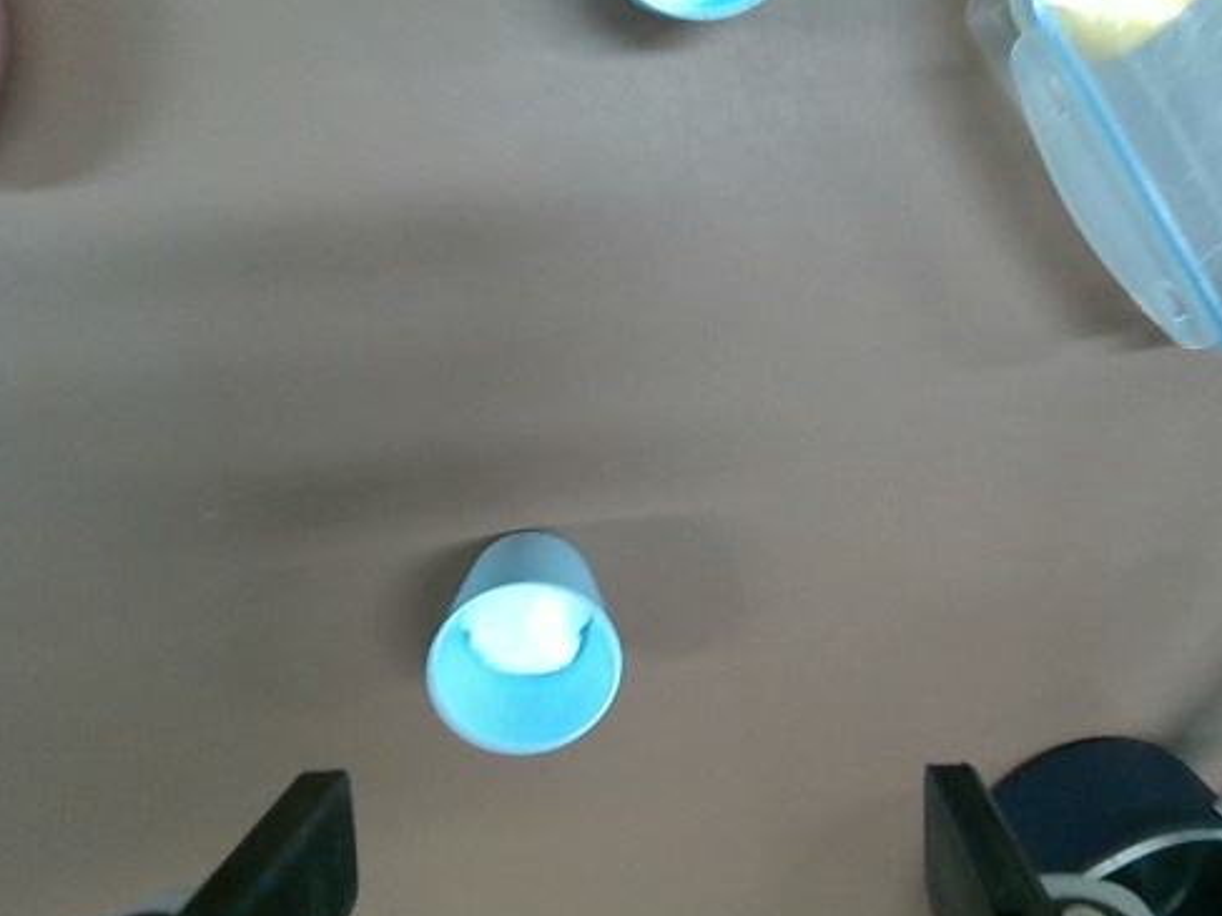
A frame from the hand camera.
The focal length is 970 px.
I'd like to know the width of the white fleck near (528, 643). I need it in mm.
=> 54 mm
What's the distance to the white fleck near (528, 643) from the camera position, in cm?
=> 44.1 cm
